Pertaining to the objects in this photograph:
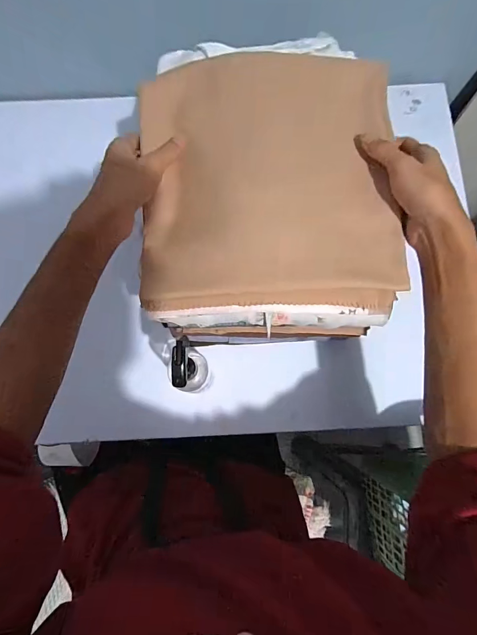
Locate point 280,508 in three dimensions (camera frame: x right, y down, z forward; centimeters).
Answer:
(6.2, 28.0, 48.0)

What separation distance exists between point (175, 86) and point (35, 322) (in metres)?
0.295

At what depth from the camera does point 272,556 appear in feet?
1.104

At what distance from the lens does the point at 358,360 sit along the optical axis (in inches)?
20.78

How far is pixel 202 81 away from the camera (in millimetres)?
394

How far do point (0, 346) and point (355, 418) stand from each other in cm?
43.1

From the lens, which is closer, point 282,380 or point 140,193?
point 140,193

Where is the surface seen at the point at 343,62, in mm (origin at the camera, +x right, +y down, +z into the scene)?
(115, -276, 395)

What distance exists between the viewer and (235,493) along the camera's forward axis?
0.481 meters

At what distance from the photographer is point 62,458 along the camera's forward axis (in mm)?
514

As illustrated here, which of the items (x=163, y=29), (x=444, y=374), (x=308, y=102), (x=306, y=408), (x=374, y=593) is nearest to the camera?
(x=374, y=593)

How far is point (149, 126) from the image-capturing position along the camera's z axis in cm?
37.9

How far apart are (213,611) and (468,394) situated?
0.285m

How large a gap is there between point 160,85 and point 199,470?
0.501 m

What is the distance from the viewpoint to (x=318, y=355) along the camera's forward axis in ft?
1.756

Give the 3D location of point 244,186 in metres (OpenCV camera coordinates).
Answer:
(0.006, -0.132, 0.355)

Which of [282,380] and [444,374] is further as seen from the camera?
[282,380]

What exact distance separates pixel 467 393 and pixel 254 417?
285mm

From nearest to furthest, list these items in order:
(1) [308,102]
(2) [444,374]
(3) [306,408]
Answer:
(2) [444,374]
(1) [308,102]
(3) [306,408]

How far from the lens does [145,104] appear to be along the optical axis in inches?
14.94

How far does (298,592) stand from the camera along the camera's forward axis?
279 mm

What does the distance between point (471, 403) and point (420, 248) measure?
15.3cm

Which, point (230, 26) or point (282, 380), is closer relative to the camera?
point (282, 380)
